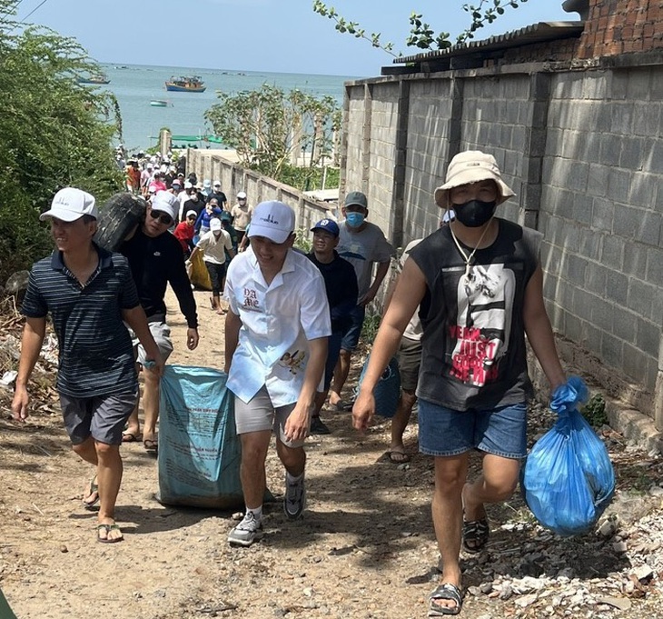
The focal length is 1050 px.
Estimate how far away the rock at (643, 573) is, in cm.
452.3
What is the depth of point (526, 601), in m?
4.52
